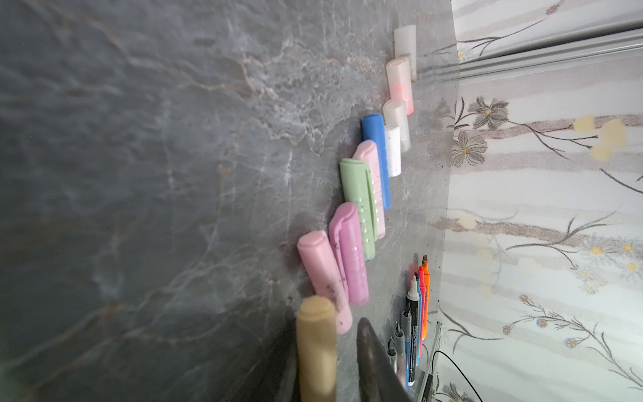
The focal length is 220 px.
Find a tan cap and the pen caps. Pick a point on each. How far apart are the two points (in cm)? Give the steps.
Tan cap: pixel (316, 347), depth: about 7.1 cm
Pen caps: pixel (348, 250), depth: about 11.4 cm
Difference across the image: about 2.4 cm
Depth difference = 11.4 - 7.1 = 4.3 cm
Straight-line distance = sqrt(difference across the image^2 + depth difference^2) = sqrt(2.4^2 + 4.3^2) = 4.9 cm
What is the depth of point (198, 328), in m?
0.060
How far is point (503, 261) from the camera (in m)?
0.629
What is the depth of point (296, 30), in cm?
8.2
